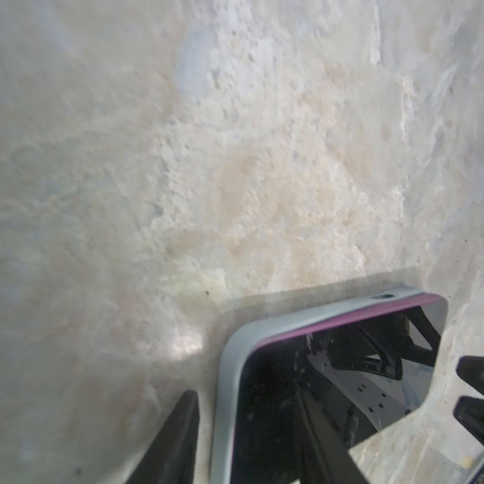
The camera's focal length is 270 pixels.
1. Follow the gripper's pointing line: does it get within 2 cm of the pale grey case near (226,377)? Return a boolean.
True
